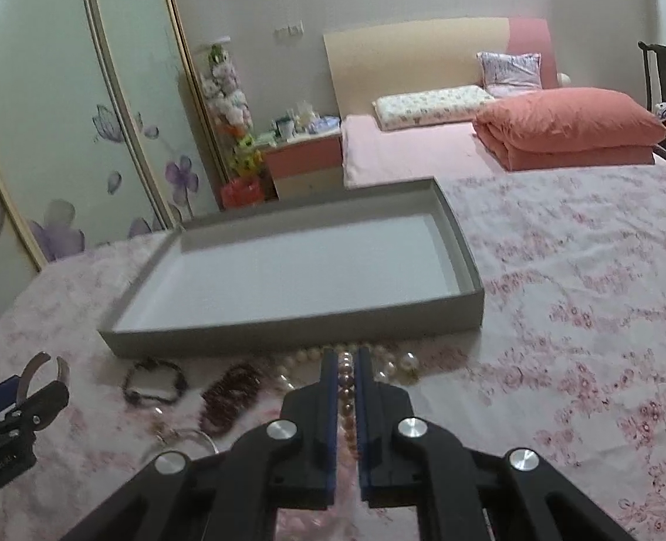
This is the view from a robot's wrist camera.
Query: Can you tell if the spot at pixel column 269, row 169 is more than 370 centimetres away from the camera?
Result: No
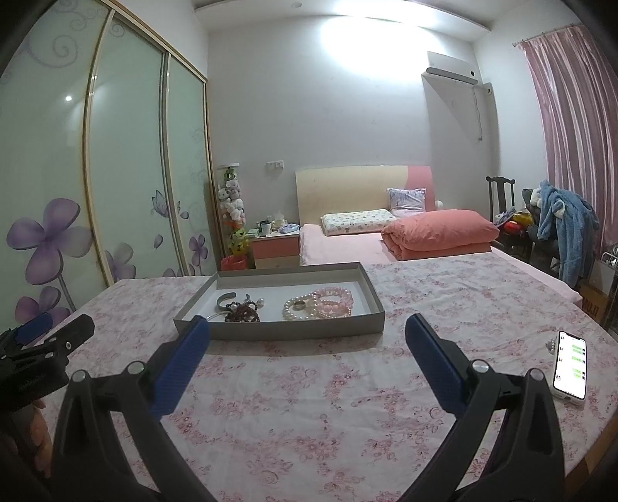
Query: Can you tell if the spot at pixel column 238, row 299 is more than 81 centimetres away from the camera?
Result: No
